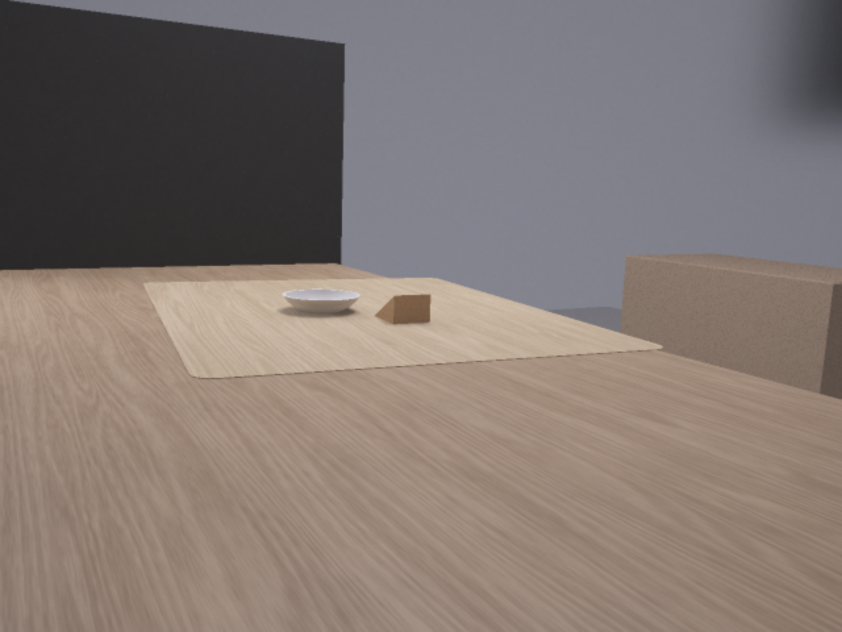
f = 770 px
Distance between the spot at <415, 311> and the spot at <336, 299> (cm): 13
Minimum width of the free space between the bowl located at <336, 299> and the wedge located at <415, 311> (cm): 3
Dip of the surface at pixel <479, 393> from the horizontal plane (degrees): 0
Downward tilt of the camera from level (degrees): 10
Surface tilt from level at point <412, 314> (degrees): 90
